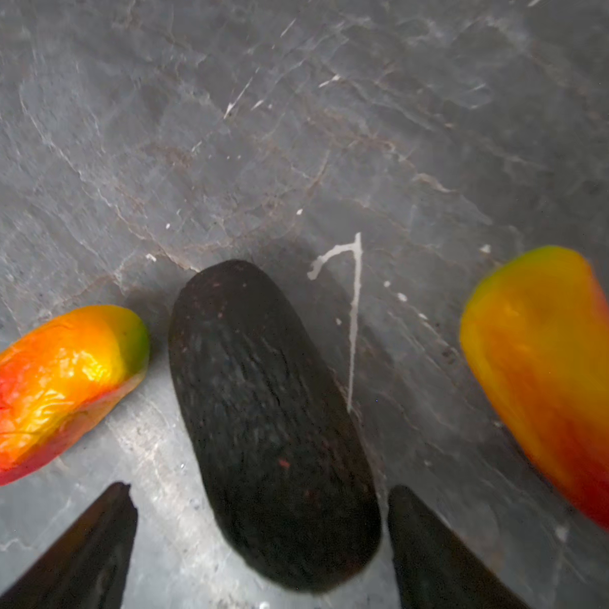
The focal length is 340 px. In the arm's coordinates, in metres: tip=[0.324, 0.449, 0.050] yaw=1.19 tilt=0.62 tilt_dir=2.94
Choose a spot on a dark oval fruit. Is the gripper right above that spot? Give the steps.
Dark oval fruit: at (269, 411)
Where the gripper would land: (272, 499)
Error right in the picture ~ 0.001 m
Error up in the picture ~ 0.025 m
Picture right, in the arm's axes = (cos(yaw), sin(yaw)) = (cos(1.19), sin(1.19)) = (0.372, 0.928)
Picture up, in the arm's axes = (-sin(yaw), cos(yaw)) = (-0.928, 0.372)
Move = error right * picture right + error up * picture up = 0.001 * (0.372, 0.928) + 0.025 * (-0.928, 0.372) = (-0.023, 0.010) m
Goal = tip + move = (0.324, 0.449) + (-0.023, 0.010) = (0.301, 0.459) m
Length of the move = sqrt((-0.023)**2 + 0.010**2) = 0.025 m
Lined up (within 0.02 m)? 0.025 >= 0.02, so no
